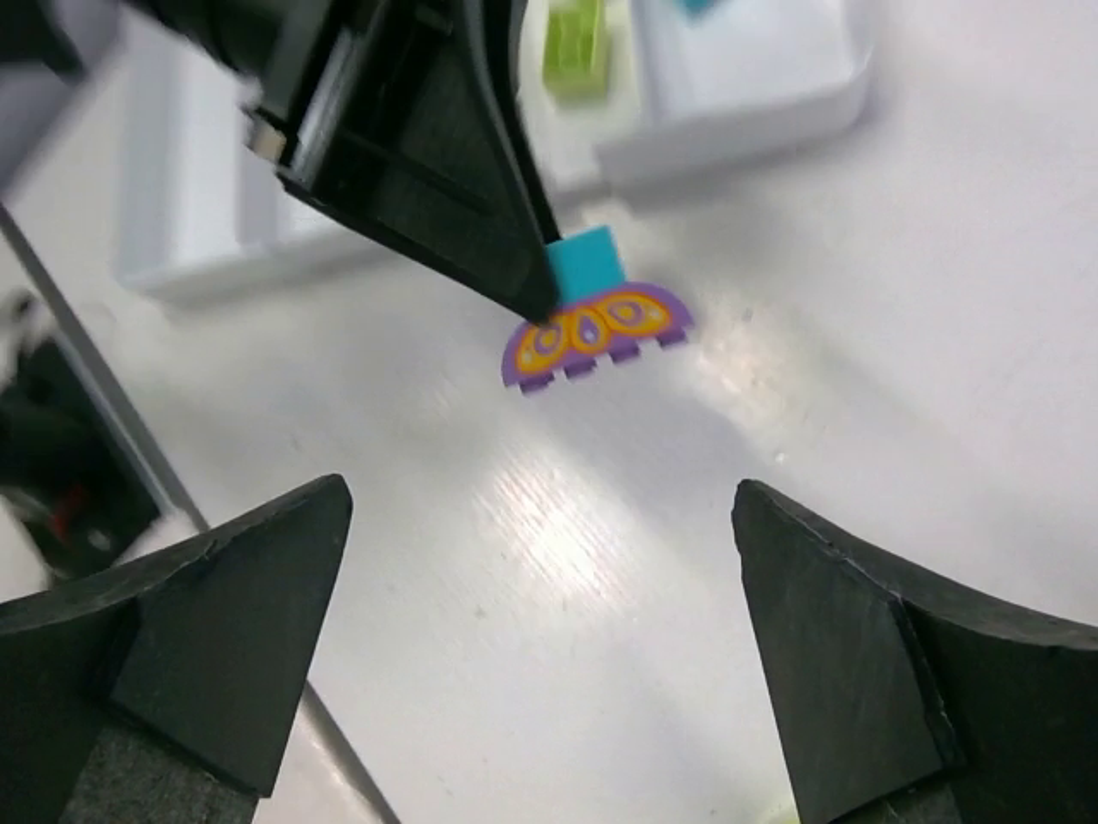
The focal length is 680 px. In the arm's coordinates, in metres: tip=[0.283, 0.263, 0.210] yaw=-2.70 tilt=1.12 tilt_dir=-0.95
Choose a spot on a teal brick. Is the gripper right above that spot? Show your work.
Teal brick: at (591, 266)
Going straight down, the gripper lands at: (691, 526)
Gap right in the image ≈ -0.002 m
Gap up in the image ≈ 0.071 m
Image right, in the arm's axes = (cos(yaw), sin(yaw)) = (cos(-2.70), sin(-2.70)) = (-0.904, -0.427)
Image up, in the arm's axes = (-sin(yaw), cos(yaw)) = (0.427, -0.904)
Move = gap right * image right + gap up * image up = -0.002 * (-0.904, -0.427) + 0.071 * (0.427, -0.904) = (0.032, -0.063) m
New position = tip + move = (0.283, 0.263) + (0.032, -0.063) = (0.315, 0.200) m
Distance to move = sqrt(0.032^2 + (-0.063)^2) = 0.071 m
Lined up (within 0.02 m)? 0.071 >= 0.02, so no
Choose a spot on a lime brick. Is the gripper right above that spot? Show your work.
Lime brick: at (575, 47)
Going straight down, the gripper lands at: (691, 526)
Gap right in the image ≈ -0.049 m
Gap up in the image ≈ 0.257 m
Image right, in the arm's axes = (cos(yaw), sin(yaw)) = (cos(-2.70), sin(-2.70)) = (-0.904, -0.427)
Image up, in the arm's axes = (-sin(yaw), cos(yaw)) = (0.427, -0.904)
Move = gap right * image right + gap up * image up = -0.049 * (-0.904, -0.427) + 0.257 * (0.427, -0.904) = (0.154, -0.211) m
New position = tip + move = (0.283, 0.263) + (0.154, -0.211) = (0.437, 0.052) m
Distance to move = sqrt(0.154^2 + (-0.211)^2) = 0.261 m
Lined up (within 0.02 m)? 0.261 >= 0.02, so no
